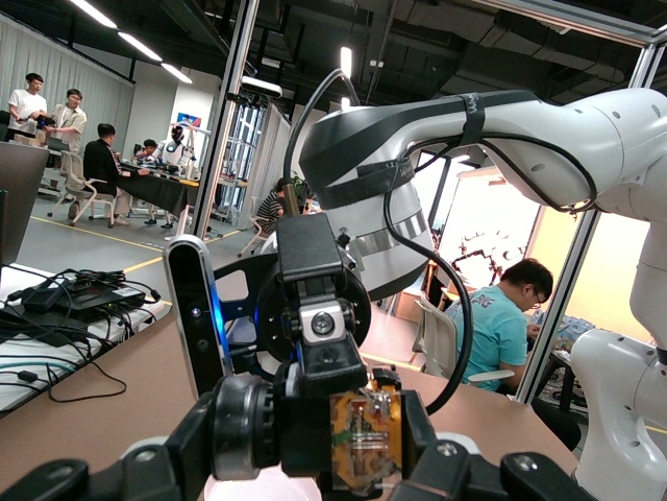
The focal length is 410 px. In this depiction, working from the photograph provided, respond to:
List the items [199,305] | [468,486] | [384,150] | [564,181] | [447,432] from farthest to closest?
[447,432] > [564,181] > [384,150] > [199,305] > [468,486]

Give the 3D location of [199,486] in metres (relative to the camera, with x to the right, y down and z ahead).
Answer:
(-0.045, 0.076, 0.131)

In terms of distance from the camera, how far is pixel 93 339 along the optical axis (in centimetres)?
97.6

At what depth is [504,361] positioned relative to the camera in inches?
65.92

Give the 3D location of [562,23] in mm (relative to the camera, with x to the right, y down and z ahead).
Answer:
(665, -682, 1180)

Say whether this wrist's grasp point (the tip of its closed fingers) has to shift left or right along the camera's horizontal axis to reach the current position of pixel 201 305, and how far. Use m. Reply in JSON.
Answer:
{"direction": "left", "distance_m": 0.065}

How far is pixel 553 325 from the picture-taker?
1.248 m

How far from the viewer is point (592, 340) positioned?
68.3cm

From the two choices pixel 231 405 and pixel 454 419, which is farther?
pixel 454 419

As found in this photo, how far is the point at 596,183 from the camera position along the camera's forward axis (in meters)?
0.437

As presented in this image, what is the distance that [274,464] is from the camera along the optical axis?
0.144m

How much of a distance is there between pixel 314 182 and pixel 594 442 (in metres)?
0.628

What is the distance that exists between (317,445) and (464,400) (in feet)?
4.003

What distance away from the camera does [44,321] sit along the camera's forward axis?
950 mm

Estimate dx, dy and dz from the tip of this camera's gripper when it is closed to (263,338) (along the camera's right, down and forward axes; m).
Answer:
(-0.034, -0.012, 0.079)

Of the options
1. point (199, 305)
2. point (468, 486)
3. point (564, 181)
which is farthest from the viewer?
point (564, 181)

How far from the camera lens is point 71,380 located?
80.6 centimetres

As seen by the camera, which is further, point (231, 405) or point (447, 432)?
point (447, 432)

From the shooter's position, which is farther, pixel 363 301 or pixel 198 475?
pixel 363 301

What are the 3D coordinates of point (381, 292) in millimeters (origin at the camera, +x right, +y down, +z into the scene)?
(48, 40, 426)

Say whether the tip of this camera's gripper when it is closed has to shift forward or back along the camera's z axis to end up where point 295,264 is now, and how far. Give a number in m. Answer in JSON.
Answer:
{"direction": "forward", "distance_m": 0.029}

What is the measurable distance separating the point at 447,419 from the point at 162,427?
72.3 centimetres

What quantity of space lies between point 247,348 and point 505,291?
1.748 metres

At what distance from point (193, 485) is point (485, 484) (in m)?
0.087

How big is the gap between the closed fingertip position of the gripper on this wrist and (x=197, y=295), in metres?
0.098

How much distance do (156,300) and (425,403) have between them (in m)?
0.887

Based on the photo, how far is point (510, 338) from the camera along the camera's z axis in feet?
5.409
